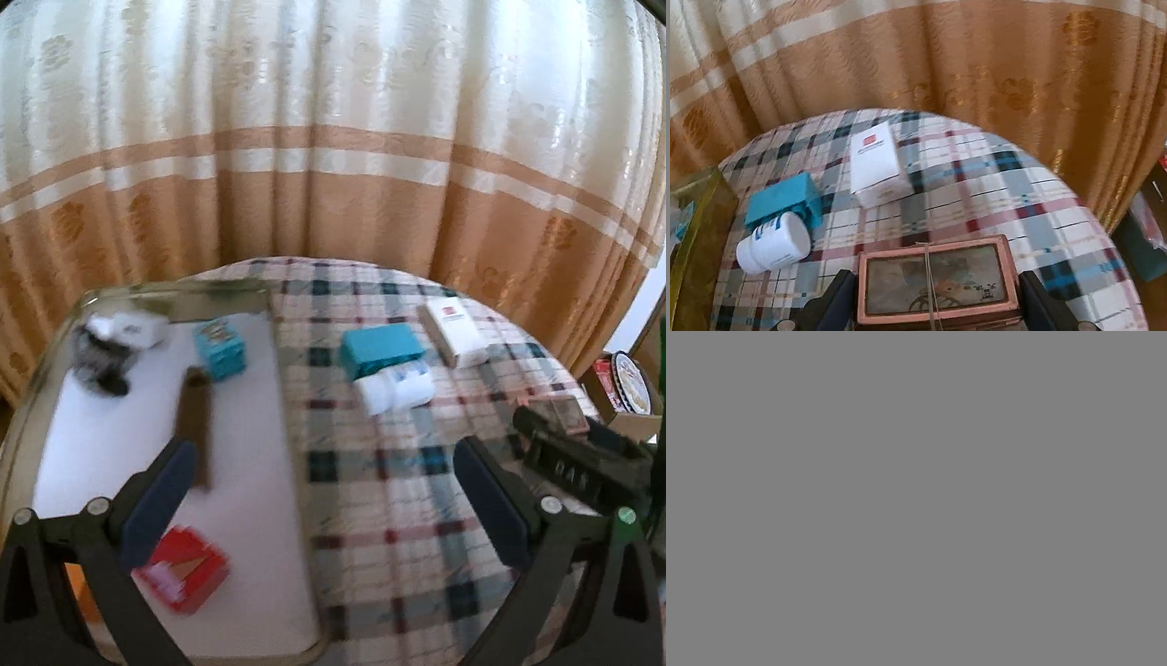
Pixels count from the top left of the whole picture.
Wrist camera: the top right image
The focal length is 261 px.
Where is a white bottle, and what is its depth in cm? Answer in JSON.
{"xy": [775, 244], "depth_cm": 15.5}
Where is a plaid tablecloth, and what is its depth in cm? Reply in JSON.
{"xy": [974, 218], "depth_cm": 17.7}
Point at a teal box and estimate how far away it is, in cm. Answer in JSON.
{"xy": [784, 202], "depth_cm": 18.1}
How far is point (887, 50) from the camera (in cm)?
29.0
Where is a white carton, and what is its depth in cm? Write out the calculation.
Pixel: (877, 167)
Edges: (849, 175), (898, 158)
Apparent size = sqrt((898 - 849)**2 + (175 - 158)**2) = 52 px
Physical size ~ 4.1 cm
Distance = focal length * physical size / apparent size = 261 * 4.1 / 52 = 20.6 cm
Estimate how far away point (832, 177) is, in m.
0.239
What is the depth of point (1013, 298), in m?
0.099
